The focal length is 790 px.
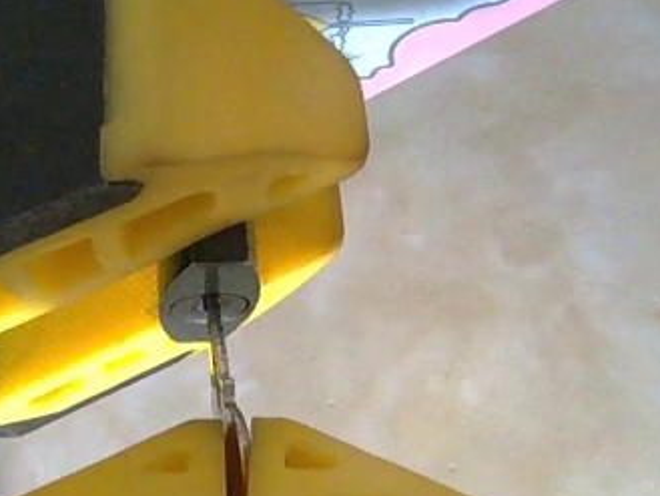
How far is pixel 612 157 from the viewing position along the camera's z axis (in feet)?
0.513

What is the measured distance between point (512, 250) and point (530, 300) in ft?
0.035

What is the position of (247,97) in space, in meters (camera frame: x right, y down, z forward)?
(-0.009, -0.016, 0.083)

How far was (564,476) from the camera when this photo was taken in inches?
5.83

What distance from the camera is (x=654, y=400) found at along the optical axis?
0.144 m

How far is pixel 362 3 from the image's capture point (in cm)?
12.1

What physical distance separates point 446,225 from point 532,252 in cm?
1.9

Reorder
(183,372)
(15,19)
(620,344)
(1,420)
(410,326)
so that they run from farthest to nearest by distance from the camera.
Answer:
(183,372), (410,326), (620,344), (1,420), (15,19)

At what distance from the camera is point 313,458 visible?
82mm

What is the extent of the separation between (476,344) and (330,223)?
0.177 ft

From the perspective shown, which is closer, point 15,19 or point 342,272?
point 15,19

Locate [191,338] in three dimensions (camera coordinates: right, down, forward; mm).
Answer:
(-20, 13, 115)

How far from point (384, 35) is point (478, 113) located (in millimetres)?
49

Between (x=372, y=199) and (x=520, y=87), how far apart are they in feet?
0.130

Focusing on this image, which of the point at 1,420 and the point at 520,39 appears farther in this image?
the point at 520,39

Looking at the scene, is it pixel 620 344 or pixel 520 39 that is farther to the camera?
pixel 520 39

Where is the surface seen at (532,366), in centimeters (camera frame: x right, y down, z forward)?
(3.7, 2.1, 15.5)

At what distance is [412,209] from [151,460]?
10.6 cm

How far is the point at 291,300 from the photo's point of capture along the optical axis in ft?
0.609

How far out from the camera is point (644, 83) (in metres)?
0.156

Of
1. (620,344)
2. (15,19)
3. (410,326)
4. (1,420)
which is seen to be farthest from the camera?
(410,326)

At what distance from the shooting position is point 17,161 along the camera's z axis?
2.75 inches

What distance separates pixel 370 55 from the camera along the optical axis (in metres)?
0.135
